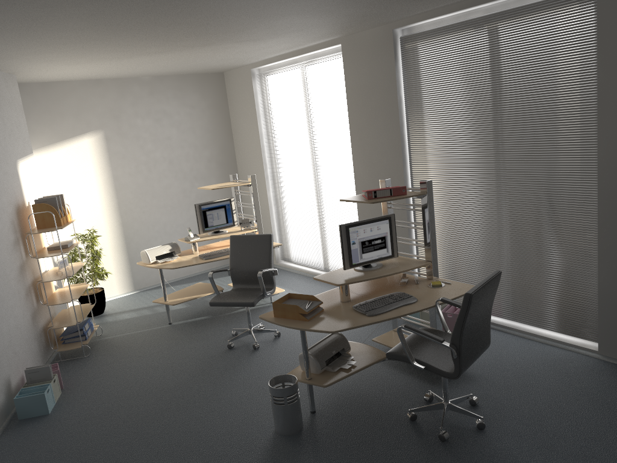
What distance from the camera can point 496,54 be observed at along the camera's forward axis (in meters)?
4.58

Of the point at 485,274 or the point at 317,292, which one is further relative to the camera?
the point at 317,292

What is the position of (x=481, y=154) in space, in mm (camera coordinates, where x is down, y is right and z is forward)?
(-706, 1587, 4913)

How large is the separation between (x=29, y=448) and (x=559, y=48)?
5.06m

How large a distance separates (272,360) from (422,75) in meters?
3.12

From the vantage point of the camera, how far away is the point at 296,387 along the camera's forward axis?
3.76 meters

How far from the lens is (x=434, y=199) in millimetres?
5480

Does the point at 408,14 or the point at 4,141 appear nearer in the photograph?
the point at 408,14

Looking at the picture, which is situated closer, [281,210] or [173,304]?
[173,304]

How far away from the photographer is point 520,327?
4963 millimetres

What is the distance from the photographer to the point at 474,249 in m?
5.20

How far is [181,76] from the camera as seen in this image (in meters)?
7.82

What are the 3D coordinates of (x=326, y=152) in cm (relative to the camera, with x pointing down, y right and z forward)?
(-99, 22, 676)

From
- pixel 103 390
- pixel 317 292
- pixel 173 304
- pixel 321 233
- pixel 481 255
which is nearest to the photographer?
pixel 103 390

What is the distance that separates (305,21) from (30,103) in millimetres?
4010

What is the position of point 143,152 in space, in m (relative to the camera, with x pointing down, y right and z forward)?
(-1.13, -2.35, 7.61)

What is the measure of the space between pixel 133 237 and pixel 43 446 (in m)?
3.96

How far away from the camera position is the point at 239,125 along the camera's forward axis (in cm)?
818

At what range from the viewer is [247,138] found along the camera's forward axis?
26.5 ft

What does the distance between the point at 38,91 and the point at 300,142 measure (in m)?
3.39

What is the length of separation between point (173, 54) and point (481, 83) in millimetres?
3190

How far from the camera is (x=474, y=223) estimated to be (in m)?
5.14

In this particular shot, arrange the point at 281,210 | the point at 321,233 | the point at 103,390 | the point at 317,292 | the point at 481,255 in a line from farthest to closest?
the point at 281,210
the point at 321,233
the point at 317,292
the point at 481,255
the point at 103,390
